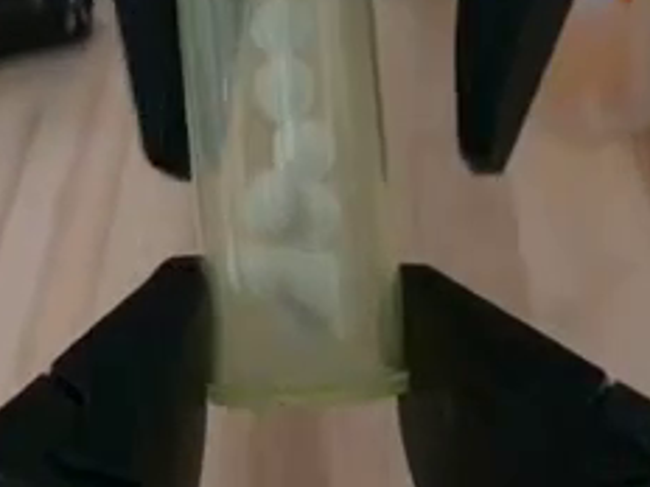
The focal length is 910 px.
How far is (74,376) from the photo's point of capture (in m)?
0.075

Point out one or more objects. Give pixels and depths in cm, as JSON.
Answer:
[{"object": "pale bottle", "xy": [284, 124], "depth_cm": 9.9}]

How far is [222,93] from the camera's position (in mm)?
101

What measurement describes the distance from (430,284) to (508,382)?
2.4cm

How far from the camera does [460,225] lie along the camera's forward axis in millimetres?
330

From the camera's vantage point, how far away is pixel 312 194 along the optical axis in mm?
99

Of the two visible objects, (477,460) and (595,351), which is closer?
(477,460)

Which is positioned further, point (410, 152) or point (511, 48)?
point (410, 152)

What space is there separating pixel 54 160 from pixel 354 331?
32.1cm

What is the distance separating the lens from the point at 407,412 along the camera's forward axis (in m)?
0.103

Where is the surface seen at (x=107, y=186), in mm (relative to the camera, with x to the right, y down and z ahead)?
(-92, -24, 377)

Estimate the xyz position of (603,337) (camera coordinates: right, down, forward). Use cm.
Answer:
(8.5, 2.8, 29.4)

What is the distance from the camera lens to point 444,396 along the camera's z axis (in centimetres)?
9.0

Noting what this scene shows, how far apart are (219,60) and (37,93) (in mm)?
350

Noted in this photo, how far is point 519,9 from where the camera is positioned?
107 millimetres

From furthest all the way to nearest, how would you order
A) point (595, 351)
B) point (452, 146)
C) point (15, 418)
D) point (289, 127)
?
1. point (452, 146)
2. point (595, 351)
3. point (289, 127)
4. point (15, 418)

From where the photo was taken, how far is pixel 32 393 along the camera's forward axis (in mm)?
72

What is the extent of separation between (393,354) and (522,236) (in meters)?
0.227
